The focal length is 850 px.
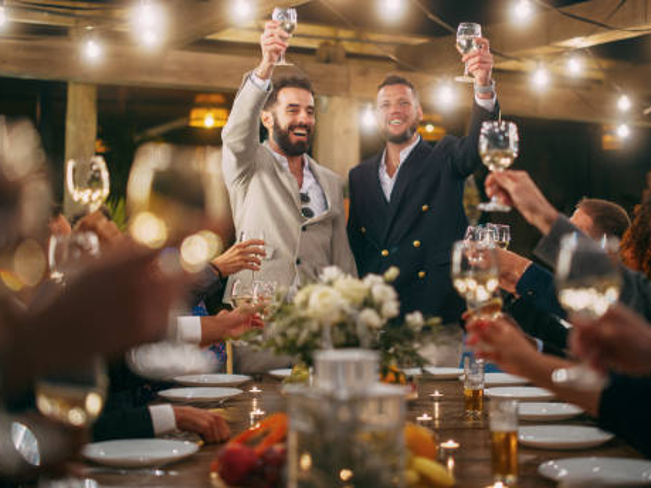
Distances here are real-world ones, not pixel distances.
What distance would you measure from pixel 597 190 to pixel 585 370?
9225mm

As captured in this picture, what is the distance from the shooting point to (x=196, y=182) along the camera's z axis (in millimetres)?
1060

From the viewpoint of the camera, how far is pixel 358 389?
1.16m

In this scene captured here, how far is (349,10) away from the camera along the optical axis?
660cm

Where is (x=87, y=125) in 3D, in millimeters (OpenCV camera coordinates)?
(-1796, -893, 6490)

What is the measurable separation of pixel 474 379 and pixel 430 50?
520 centimetres

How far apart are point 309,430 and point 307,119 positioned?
8.92ft

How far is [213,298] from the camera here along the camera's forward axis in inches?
178

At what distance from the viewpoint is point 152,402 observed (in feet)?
8.71

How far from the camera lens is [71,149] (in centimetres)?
648

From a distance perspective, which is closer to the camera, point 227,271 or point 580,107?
point 227,271

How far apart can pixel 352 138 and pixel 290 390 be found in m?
5.71

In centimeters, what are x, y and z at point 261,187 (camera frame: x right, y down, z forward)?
(-27, -24, 369)

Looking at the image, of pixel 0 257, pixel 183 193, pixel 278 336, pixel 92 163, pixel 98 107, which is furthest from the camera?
pixel 98 107

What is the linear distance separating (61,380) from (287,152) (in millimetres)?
2834

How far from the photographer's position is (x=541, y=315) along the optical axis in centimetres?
291

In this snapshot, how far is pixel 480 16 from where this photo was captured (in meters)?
6.77

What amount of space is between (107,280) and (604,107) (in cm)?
814

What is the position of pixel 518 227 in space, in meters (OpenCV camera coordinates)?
(2.17, -0.18, 9.55)

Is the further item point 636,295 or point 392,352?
point 636,295

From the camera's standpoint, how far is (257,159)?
12.2ft

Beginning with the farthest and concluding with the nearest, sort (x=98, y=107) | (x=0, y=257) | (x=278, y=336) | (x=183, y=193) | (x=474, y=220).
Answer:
(x=98, y=107) > (x=474, y=220) > (x=278, y=336) > (x=183, y=193) > (x=0, y=257)

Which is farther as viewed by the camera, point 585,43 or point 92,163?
point 585,43
